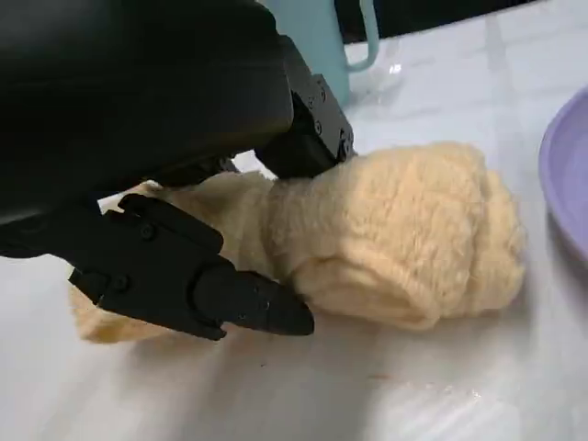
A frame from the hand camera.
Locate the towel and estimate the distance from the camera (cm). [405, 239], 10 centimetres
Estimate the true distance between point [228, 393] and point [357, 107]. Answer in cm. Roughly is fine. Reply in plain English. From point [228, 393] to point [357, 107] it is 24 centimetres.
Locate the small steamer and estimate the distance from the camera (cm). I can't see the small steamer here.
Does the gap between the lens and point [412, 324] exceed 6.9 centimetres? yes
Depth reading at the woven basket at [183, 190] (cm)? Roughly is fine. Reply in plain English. I don't see the woven basket anywhere in the frame.
